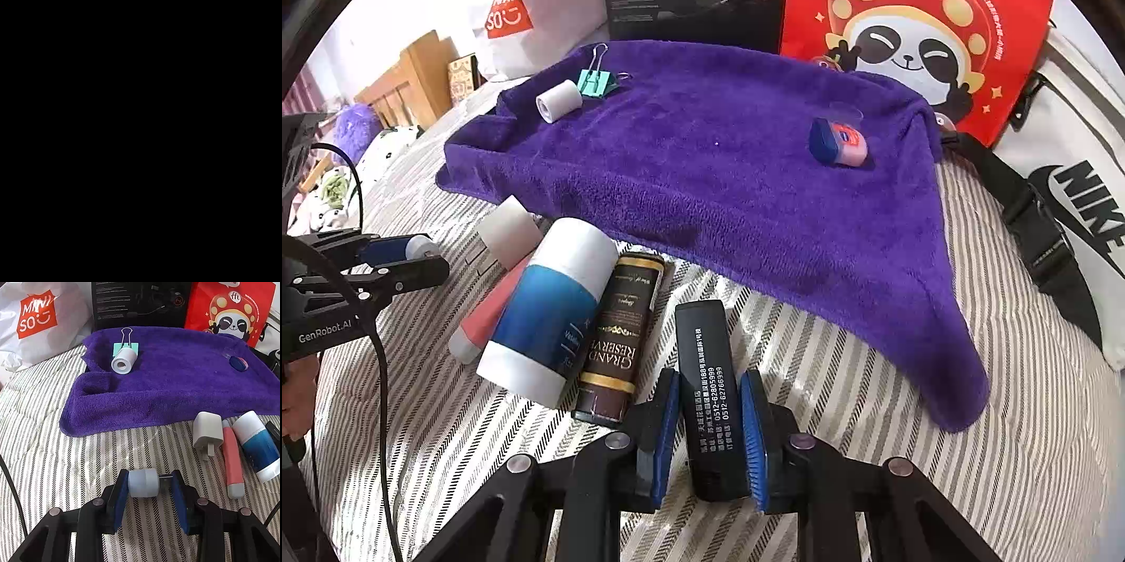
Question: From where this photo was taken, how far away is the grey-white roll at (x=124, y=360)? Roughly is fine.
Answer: About 18 cm.

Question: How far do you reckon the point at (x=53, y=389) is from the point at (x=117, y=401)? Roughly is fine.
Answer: Approximately 14 cm.

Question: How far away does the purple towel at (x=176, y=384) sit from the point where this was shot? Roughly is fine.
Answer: Somewhere near 19 cm.

